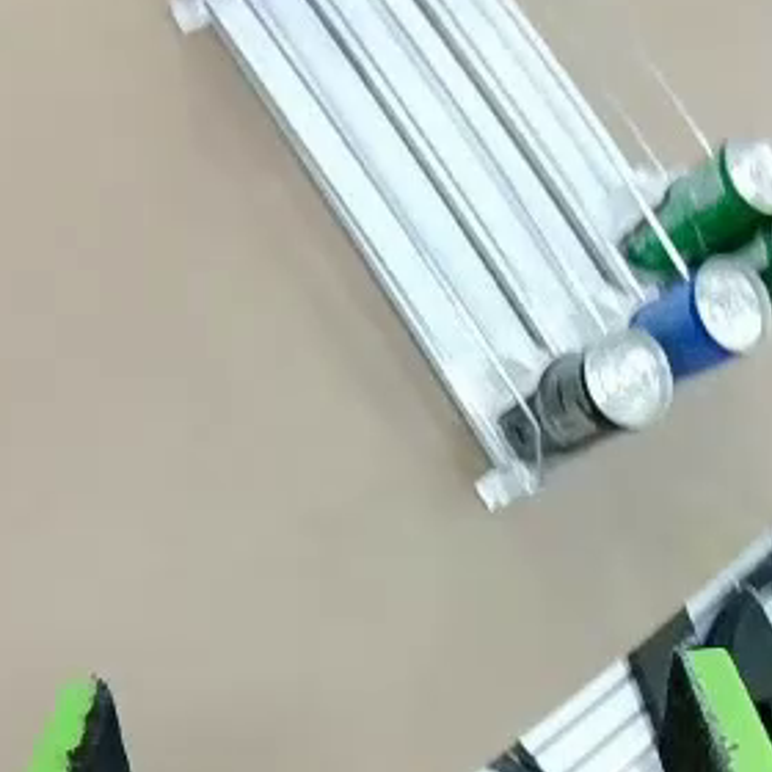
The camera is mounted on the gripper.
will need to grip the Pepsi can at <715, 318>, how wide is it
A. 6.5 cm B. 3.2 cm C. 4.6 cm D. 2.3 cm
C
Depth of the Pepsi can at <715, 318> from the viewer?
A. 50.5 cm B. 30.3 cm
A
